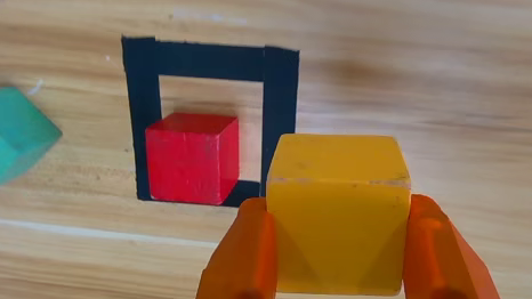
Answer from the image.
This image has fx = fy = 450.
Q1. Would a 60 mm gap between the fingers be too small for the yellow cube at pixel (338,190)? True or false?
A1. false

Q2. Is the teal-green cube at pixel (3,132) down or up from the yellow cube at pixel (338,190), going by the image?
A2. up

Q3. Is the red cube at pixel (191,146) too wide to fit between the fingers when they open to 110 mm? True or false?
A3. false

Q4. To reach the red cube at pixel (191,146), does the yellow cube at pixel (338,190) need to go left or right, judging by the image?
A4. left

Q5. To put the teal-green cube at pixel (3,132) where the yellow cube at pixel (338,190) is, should it go right or left in the photo?
A5. right

